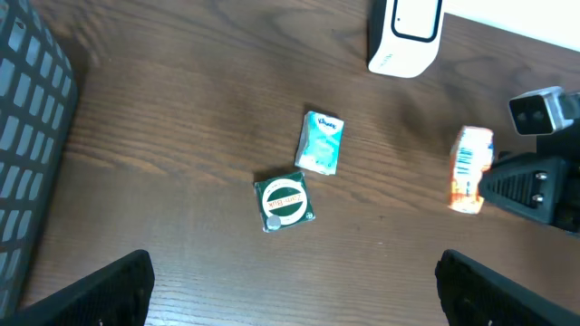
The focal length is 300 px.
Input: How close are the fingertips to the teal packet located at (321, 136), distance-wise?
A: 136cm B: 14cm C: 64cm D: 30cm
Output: D: 30cm
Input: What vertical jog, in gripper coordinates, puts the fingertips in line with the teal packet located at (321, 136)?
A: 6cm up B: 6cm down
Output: B: 6cm down
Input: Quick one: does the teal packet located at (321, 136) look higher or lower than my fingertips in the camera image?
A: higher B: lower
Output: A: higher
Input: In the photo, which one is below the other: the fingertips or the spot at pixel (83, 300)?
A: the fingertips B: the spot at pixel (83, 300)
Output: B: the spot at pixel (83, 300)
